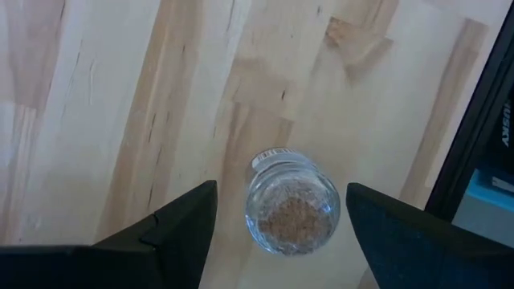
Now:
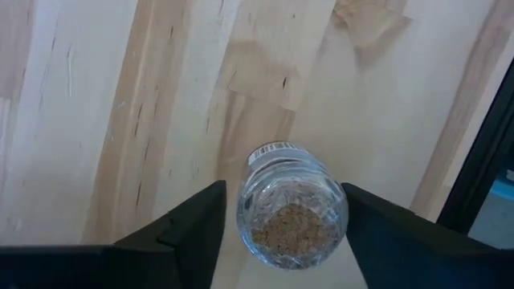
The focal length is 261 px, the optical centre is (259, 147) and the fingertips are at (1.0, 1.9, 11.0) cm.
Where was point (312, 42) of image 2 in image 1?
[307, 61]
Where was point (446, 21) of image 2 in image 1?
[423, 43]
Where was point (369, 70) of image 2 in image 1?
[357, 84]
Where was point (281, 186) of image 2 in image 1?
[283, 183]
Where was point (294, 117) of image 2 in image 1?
[292, 126]
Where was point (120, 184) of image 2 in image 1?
[134, 186]
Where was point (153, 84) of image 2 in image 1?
[166, 95]
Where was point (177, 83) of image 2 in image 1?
[187, 94]
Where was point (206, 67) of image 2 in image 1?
[214, 81]
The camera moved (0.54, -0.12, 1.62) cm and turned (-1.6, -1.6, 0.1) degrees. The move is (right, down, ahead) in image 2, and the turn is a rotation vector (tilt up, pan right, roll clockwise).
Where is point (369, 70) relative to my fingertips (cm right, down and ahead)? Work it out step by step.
Match in image 1: (357, 84)
Lens distortion: small
Corrected for the turn = (357, 84) rotated by (1.6, 1.6, -0.1) degrees = (366, 75)
Disparity in y = 75 - 70 = 5 px, too small to triangulate
Depth ≈ 14.3 cm
Right of the camera = (x - centre x) × depth / focal length = (369 - 259) × 14.3 / 261 = 6.0 cm
Down from the camera = (y - centre y) × depth / focal length = (70 - 147) × 14.3 / 261 = -4.2 cm
From the fingertips = (right, down, depth) - fingertips = (6.0, -4.2, 14.3) - (1.0, 1.9, 11.0) = (5.0, -6.1, 3.3) cm
Between the fingers? no
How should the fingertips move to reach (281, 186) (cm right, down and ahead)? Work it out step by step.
Match in image 1: (283, 183)
Lens distortion: small
Corrected for the turn = (283, 183) rotated by (1.6, 1.6, -0.1) degrees = (290, 176)
Disparity in y = 176 - 186 = -10 px
Pixels from centre = 176 - 147 = 29 px
Depth = (focal length × move down - pixels from centre × move ahead) / disparity = (261 × (-0.12) - 29 × 1.62) / (-10) = (-31.32 - 46.98) / (-10) = -78.3 / (-10) = 7.8 cm
Right of the camera = (x - centre x) × depth / focal length = (281 - 259) × 7.8 / 261 = 0.7 cm
Down from the camera = (y - centre y) × depth / focal length = (186 - 147) × 7.8 / 261 = 1.2 cm
From the fingertips = (right, down, depth) - fingertips = (0.7, 1.2, 7.8) - (1.0, 1.9, 11.0) = (-0.3, -0.7, -3.2) cm
Between the fingers? maybe
